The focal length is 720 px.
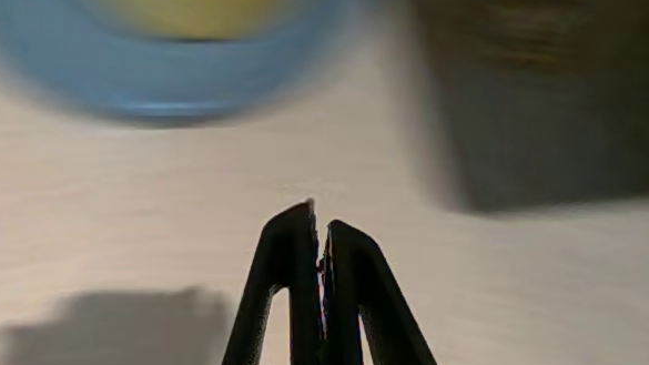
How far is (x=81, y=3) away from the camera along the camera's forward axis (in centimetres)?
30.7

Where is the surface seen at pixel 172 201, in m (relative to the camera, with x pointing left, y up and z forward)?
(0.063, -0.008, 0.294)

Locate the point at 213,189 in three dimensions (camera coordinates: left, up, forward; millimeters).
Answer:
(47, -3, 302)

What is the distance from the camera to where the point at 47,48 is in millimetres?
306

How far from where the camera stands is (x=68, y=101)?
0.974 feet

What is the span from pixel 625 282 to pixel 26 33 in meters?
0.284

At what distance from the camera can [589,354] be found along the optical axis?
30.7 cm

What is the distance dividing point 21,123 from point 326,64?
144mm

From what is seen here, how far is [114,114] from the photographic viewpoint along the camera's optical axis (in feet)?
0.988

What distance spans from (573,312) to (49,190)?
0.226 metres

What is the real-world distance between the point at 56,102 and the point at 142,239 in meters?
0.075

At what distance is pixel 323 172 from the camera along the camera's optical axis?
0.320m

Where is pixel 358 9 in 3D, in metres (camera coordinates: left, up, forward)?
(-0.016, 0.086, 0.378)

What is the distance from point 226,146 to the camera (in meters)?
0.314

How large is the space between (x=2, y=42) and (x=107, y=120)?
2.14 inches

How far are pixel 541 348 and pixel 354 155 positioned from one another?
0.376 feet

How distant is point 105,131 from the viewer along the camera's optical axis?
303mm

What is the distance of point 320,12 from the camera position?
34.6 cm
